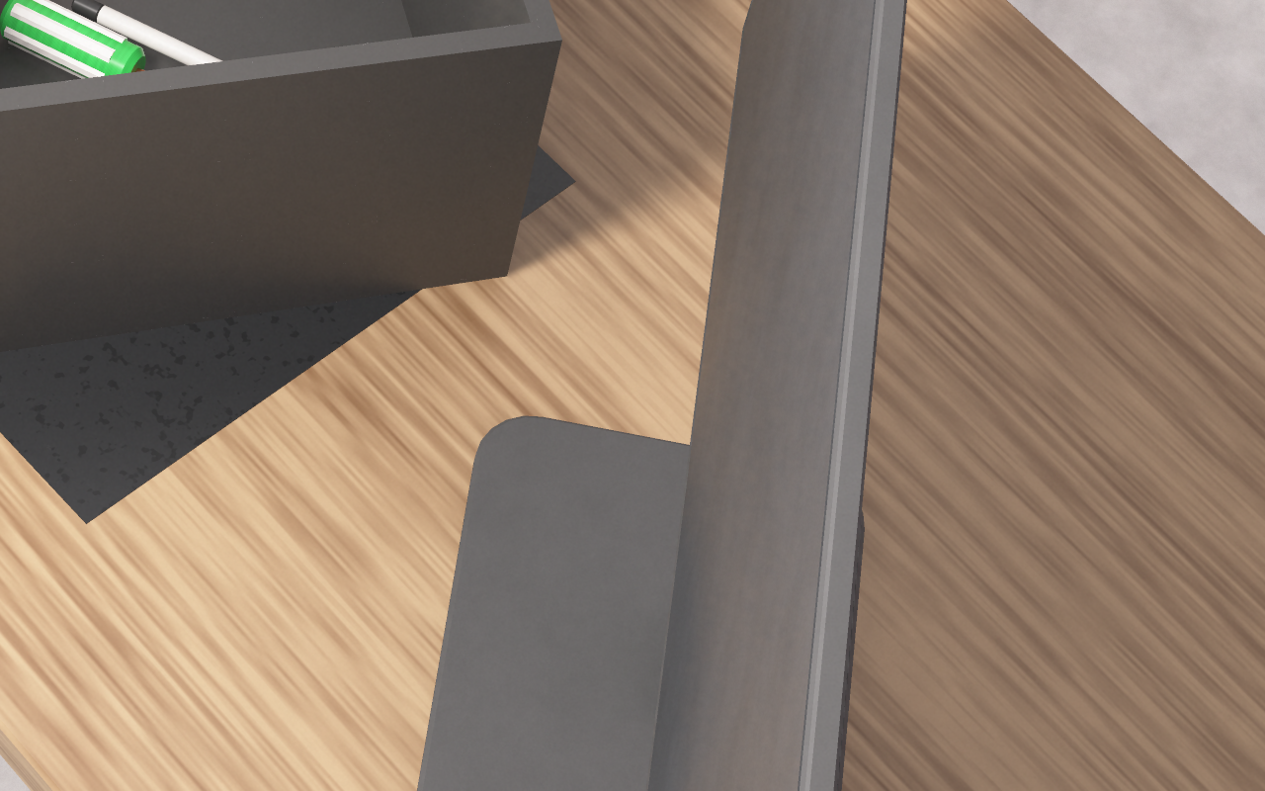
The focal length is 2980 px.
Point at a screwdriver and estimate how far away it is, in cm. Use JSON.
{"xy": [68, 40], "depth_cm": 132.0}
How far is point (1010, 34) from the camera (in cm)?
144.8
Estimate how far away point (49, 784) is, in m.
1.17
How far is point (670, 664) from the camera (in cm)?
110.0
